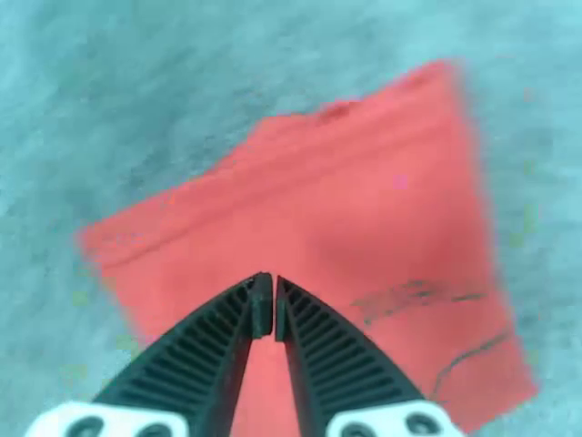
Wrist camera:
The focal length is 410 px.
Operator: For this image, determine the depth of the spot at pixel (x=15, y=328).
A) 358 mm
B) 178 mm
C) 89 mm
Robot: B)
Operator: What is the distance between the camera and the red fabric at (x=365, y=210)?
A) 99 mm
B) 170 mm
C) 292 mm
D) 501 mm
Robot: B)
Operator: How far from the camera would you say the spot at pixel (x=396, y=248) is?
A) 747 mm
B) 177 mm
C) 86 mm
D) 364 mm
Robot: B)
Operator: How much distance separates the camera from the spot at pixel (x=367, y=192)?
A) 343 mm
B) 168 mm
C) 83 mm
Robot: B)
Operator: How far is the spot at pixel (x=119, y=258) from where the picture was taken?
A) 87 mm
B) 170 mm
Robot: B)
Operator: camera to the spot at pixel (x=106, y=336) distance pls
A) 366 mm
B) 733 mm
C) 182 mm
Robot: C)
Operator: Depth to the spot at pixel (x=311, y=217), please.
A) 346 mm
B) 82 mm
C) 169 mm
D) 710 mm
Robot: C)
